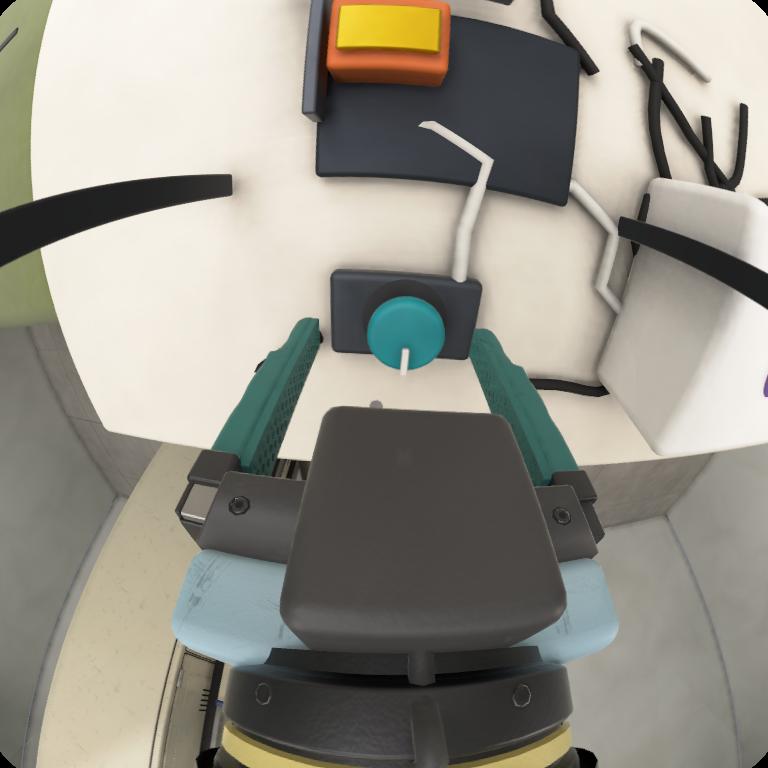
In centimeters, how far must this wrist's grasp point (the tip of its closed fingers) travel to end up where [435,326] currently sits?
2.7

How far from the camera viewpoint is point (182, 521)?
0.062m

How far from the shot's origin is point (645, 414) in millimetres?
170

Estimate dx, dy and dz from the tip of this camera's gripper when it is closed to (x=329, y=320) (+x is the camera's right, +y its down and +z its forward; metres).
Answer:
(-0.046, -0.021, 0.059)

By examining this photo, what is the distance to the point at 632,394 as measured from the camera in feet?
0.608

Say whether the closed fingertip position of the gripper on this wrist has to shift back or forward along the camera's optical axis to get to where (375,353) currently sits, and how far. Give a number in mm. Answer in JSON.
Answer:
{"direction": "forward", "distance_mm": 24}

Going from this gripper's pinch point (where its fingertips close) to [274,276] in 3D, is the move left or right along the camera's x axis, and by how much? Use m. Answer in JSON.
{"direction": "left", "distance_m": 0.083}

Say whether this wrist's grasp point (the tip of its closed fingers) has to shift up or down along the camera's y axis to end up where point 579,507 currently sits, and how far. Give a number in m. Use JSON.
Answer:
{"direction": "down", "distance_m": 0.053}

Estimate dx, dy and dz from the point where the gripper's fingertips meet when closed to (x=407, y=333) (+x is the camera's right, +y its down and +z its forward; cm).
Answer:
(0.7, -0.4, 1.5)

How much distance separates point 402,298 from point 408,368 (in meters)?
0.043

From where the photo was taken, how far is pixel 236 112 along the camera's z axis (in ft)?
0.452

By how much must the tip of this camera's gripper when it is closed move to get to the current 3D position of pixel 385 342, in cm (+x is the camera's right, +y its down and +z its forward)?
(-0.6, 0.1, 1.9)

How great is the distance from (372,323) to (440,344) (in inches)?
1.64

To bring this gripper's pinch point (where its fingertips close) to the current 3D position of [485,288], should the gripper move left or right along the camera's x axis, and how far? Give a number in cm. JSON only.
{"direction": "right", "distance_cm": 6.4}

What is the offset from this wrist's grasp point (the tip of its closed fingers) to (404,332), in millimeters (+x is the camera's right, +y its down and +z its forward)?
(5, -4, 15)

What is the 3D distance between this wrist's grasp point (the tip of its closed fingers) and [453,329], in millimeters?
61

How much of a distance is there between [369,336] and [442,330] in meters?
0.042

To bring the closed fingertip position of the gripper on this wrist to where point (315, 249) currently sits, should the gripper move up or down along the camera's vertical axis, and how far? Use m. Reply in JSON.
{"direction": "up", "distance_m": 0.064}

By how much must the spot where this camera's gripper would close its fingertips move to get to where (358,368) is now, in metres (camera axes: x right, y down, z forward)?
(-0.026, 0.013, 0.081)

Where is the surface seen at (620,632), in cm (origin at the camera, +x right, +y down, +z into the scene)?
(148.6, 156.1, 118.1)
